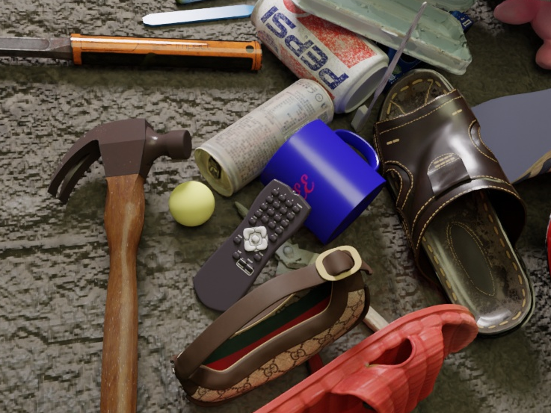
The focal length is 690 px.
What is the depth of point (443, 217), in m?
0.60
